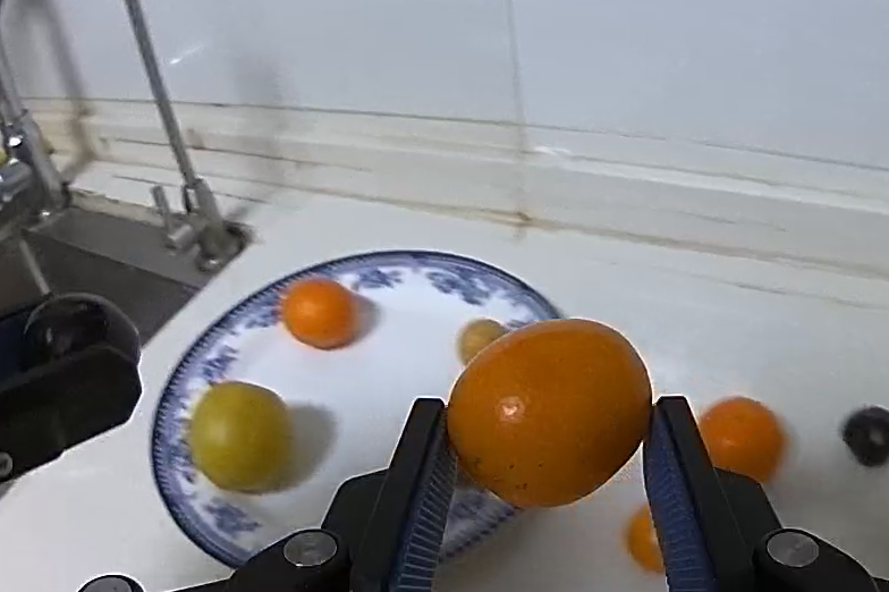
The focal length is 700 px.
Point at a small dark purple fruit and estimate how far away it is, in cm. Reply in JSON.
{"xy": [875, 429], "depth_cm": 26.7}
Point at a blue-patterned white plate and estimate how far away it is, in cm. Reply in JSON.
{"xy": [346, 398], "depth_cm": 33.4}
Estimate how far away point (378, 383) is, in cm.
34.0
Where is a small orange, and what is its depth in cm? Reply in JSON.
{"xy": [548, 413], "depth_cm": 11.0}
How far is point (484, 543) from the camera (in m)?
0.26
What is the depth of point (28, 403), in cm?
10.3
